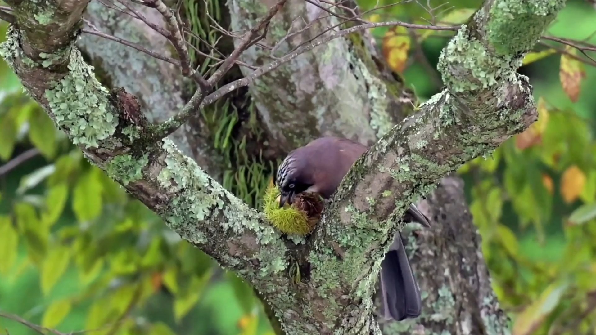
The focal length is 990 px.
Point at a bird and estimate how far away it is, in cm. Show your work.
Position in the image: (326, 180)
Edge pixels: (303, 146), (421, 311)
Apparent size = √((421 - 303)² + (311 - 146)²) = 203 px
Physical size ≈ 26.4 cm
Distance = focal length · physical size / apparent size = 990 · 26.4 / 203 = 128.7 cm
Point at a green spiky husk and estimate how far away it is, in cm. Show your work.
Position in the image: (286, 214)
Edge pixels: (263, 198), (310, 232)
Apparent size = √((310 - 263)² + (232 - 198)²) = 58 px
Physical size ≈ 6.5 cm
Distance = focal length · physical size / apparent size = 990 · 6.5 / 58 = 110.9 cm
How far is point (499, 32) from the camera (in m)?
0.858
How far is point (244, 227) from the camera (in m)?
1.072
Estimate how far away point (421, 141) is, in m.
0.969
